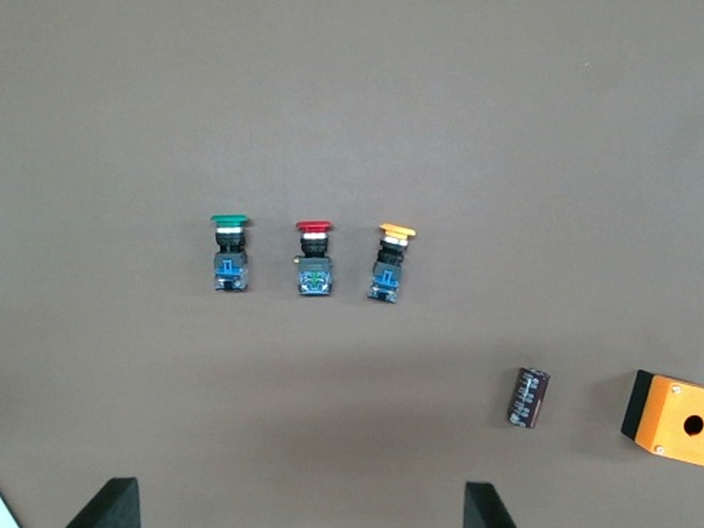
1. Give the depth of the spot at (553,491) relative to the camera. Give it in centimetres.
62.2 cm
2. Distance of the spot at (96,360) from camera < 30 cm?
nope
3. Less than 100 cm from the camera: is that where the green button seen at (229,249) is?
yep
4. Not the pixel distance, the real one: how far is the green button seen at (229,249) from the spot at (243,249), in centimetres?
2.1 cm
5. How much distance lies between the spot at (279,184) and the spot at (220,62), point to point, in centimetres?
14.5 cm
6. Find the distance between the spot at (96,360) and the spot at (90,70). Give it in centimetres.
31.8 cm
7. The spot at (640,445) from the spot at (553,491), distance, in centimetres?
11.0 cm
